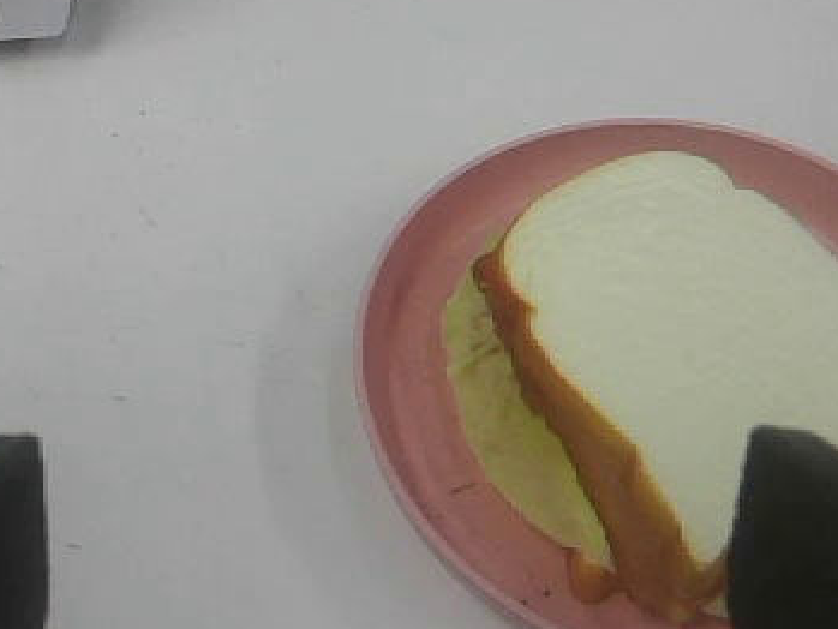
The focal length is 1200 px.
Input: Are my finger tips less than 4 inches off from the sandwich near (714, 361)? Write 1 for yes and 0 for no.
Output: 0
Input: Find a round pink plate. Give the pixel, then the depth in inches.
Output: (426, 279), 16.7 inches
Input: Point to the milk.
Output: I'd need a view that shows the milk, and this one doesn't.
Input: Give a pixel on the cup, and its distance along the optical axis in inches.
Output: The camera can't see the cup from here.
